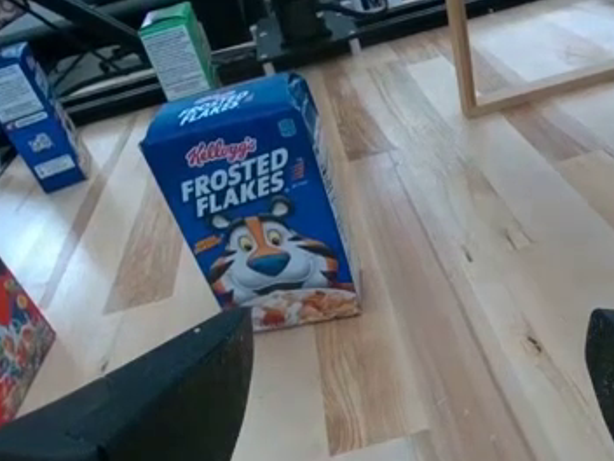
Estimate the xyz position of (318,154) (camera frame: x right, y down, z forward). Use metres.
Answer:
(0.006, -0.034, 0.261)

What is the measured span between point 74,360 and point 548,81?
41.1cm

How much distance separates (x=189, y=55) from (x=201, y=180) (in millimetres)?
274

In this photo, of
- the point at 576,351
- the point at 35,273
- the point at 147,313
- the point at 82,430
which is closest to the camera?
the point at 82,430

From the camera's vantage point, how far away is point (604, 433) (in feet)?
0.670

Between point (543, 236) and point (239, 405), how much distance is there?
26.0 centimetres

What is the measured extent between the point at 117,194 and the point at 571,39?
0.465 meters

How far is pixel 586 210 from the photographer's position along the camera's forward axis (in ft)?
1.051

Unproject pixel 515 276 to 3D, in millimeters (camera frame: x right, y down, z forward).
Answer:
(111, 25, 291)

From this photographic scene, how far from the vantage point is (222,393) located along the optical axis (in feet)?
0.301

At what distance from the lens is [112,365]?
33.3 cm

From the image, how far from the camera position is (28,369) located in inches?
13.41

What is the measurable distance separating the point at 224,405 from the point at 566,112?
41.1 cm

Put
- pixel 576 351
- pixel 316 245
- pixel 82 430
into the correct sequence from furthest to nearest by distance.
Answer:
pixel 316 245, pixel 576 351, pixel 82 430

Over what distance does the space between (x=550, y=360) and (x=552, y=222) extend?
4.23 inches

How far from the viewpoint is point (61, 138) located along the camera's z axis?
0.553 metres

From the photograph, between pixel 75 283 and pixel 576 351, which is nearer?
pixel 576 351

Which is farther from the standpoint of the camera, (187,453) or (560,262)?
(560,262)

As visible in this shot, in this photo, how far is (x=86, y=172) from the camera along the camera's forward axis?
58.4 cm

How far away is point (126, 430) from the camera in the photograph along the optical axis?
6.6 centimetres

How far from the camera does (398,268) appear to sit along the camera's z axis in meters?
0.328

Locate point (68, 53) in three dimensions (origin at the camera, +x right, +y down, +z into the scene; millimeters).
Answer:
(-348, -261, 883)

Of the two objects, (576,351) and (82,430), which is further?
(576,351)
